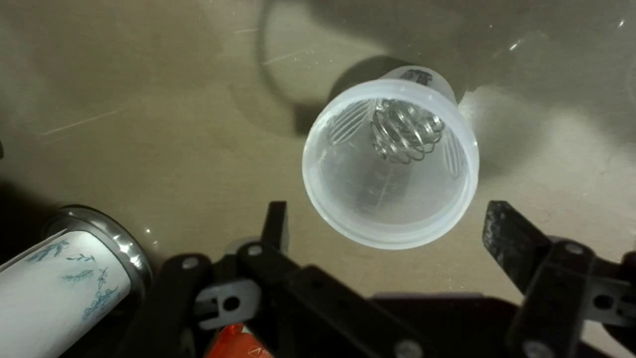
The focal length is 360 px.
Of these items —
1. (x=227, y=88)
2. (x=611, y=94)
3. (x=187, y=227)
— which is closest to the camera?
(x=611, y=94)

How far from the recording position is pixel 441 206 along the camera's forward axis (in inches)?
8.01

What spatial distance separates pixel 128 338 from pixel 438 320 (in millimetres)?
71

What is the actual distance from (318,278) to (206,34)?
303 mm

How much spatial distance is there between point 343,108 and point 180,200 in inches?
12.08

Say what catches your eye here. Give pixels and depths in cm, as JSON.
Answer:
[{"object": "shaker cup", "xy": [387, 237], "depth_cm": 20.8}]

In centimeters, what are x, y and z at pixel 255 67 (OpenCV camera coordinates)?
(-5.8, -10.2, 33.0)

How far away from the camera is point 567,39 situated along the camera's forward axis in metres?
0.246

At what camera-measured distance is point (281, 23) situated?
305mm

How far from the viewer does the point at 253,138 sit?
1.195 feet

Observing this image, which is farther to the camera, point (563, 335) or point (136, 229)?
point (136, 229)

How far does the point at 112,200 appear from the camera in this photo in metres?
0.478

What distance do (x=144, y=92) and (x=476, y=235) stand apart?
359 millimetres

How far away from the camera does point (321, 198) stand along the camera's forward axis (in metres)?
0.211

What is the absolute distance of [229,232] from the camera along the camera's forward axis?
43.3cm

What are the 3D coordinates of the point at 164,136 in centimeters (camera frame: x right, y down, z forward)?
(-17.1, -4.8, 40.1)

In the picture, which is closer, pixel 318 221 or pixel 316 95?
pixel 316 95

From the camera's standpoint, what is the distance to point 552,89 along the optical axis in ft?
0.859
